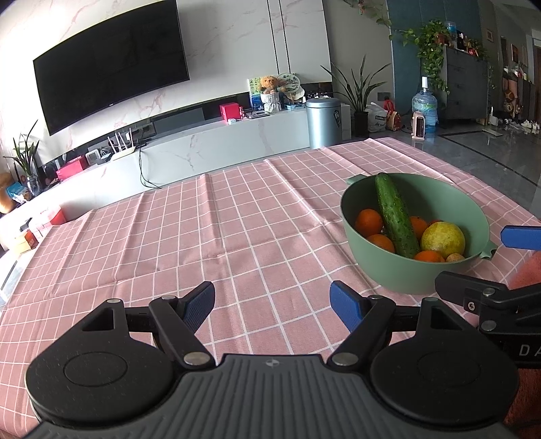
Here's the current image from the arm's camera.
The estimated distance from the bowl at (450, 199) to the cucumber at (394, 216) is 106 mm.
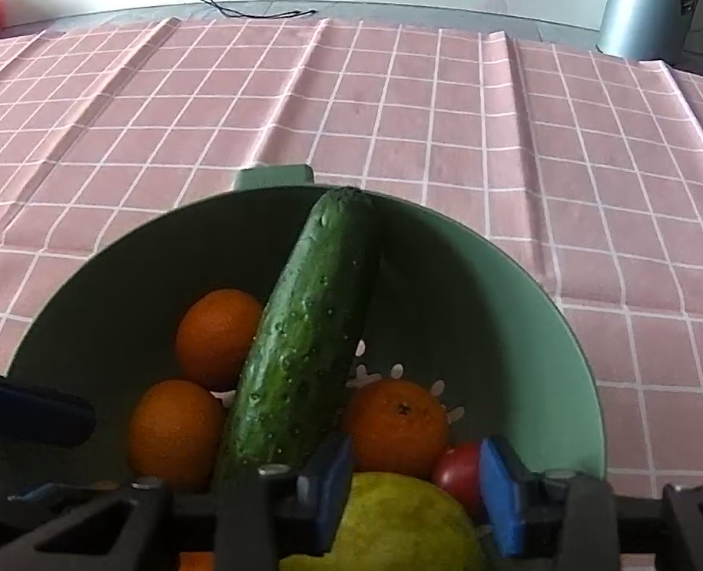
The estimated distance from the yellow pear at (397, 538) to the surface at (514, 492) is 70 mm.
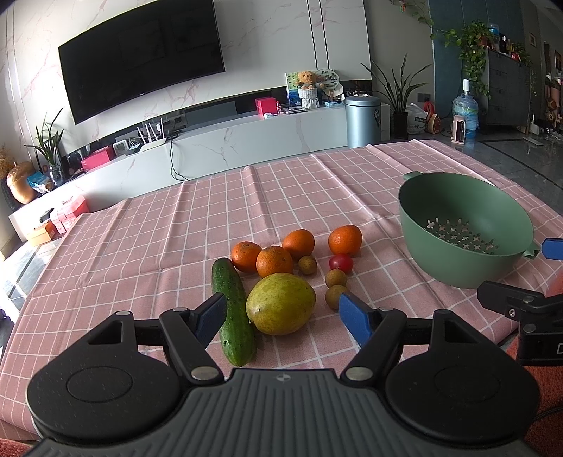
The estimated distance from the cherry tomato at (340, 263) to the pomelo at (280, 303) is 110 mm.
